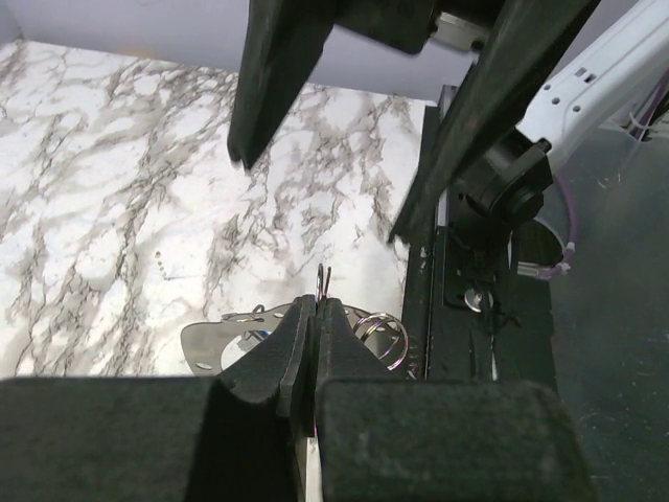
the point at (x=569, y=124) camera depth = 13.5 inches
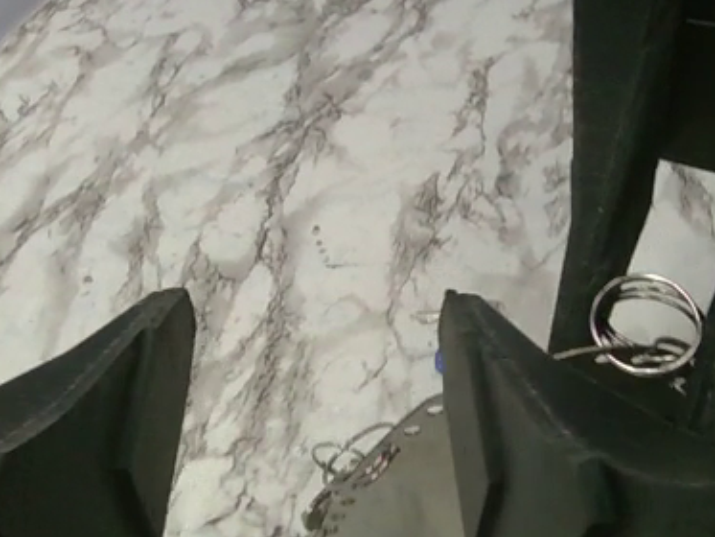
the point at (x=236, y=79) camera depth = 26.1 inches
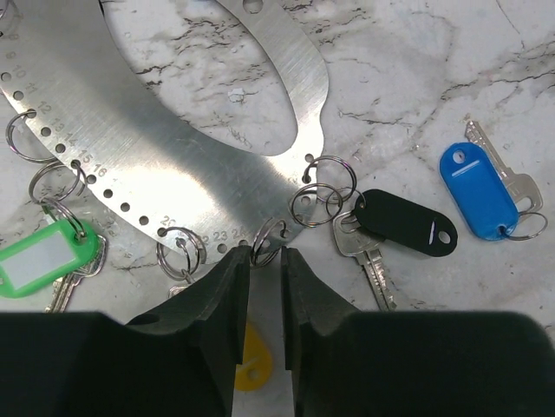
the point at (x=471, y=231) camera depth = 6.3 inches
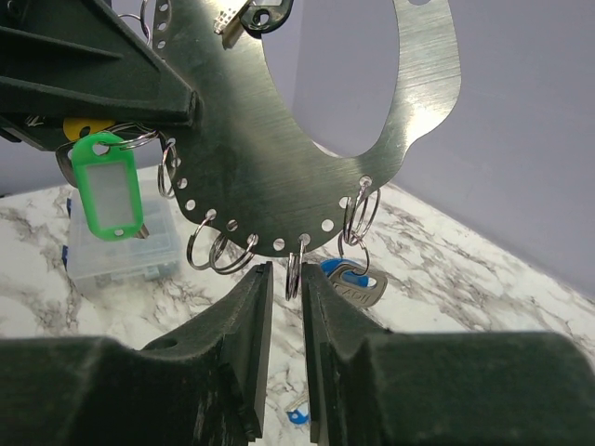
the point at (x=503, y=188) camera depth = 24.8 inches
